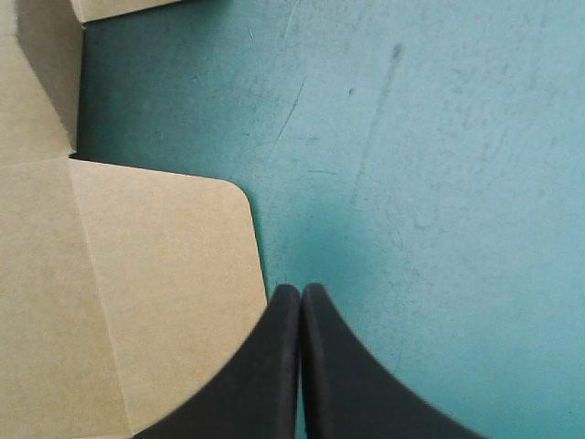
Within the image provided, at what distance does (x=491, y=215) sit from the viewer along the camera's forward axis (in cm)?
28.6

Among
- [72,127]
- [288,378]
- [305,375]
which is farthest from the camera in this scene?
[72,127]

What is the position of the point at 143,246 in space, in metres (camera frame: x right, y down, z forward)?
(-0.094, 0.031, 0.289)

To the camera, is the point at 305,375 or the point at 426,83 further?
the point at 426,83

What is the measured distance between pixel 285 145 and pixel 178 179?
0.233 feet

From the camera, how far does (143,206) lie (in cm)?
28.1

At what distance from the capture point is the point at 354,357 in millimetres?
83

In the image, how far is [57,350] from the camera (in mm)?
288

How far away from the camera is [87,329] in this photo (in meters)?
0.289

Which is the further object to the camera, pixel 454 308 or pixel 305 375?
pixel 454 308

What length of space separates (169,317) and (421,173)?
186mm

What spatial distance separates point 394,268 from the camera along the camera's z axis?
0.290m

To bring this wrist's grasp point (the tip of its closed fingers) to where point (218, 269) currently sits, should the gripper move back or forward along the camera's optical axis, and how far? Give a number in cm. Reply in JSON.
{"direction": "forward", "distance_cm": 16.6}

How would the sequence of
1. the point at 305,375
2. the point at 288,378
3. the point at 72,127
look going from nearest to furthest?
the point at 288,378 → the point at 305,375 → the point at 72,127

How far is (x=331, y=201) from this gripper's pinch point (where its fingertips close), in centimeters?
17.4

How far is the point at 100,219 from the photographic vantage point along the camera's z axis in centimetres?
28.1

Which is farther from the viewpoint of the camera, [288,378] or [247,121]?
[247,121]

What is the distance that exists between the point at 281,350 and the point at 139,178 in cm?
21.2

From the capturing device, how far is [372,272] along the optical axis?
29.0cm

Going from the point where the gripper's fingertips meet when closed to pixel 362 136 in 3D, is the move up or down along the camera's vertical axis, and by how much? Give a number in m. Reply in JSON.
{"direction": "up", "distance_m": 0.072}

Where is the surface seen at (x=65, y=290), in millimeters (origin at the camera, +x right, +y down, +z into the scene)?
(-141, 58, 285)

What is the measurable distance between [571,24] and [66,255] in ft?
1.126

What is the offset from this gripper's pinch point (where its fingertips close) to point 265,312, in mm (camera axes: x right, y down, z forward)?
(-7, -6, -21)

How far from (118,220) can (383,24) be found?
0.680ft

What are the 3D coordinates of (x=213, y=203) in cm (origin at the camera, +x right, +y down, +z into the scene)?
(-4.8, 0.3, 27.8)

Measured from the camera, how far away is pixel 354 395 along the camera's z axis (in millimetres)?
70

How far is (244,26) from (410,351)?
0.769 feet
